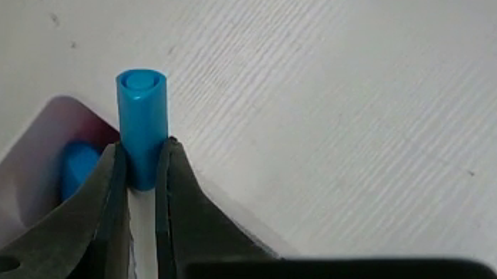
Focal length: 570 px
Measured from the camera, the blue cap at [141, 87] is 13.7 cm away.
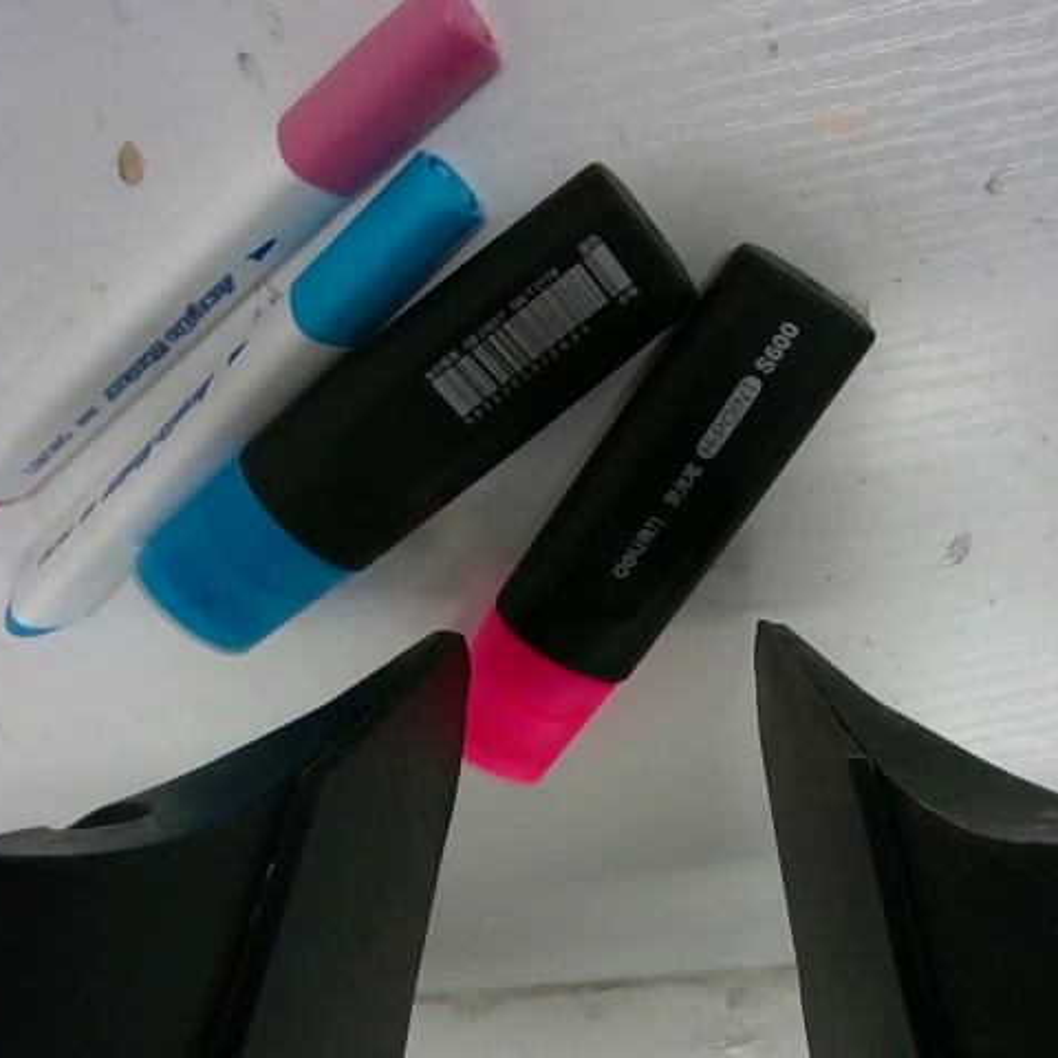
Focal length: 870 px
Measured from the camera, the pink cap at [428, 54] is 11.1 cm away.
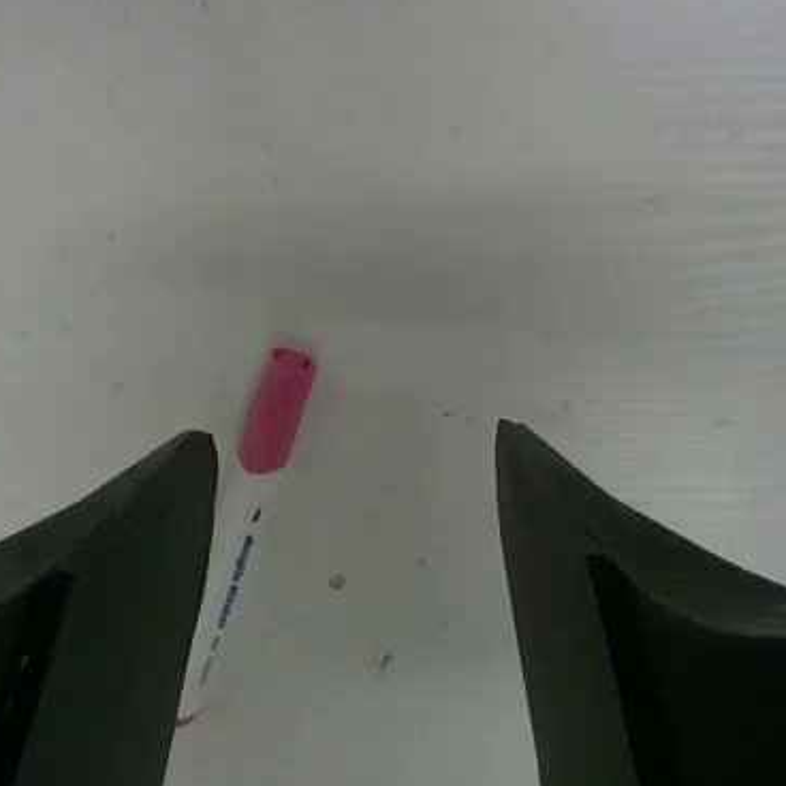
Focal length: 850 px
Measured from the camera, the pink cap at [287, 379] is 21.2 cm away.
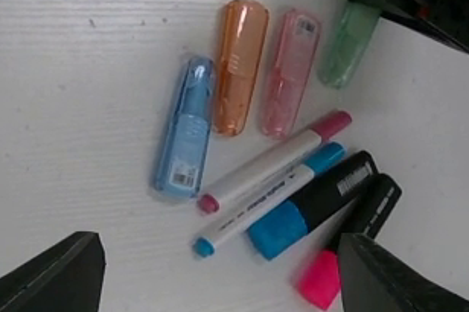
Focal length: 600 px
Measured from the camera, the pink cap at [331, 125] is 40.1 cm away.
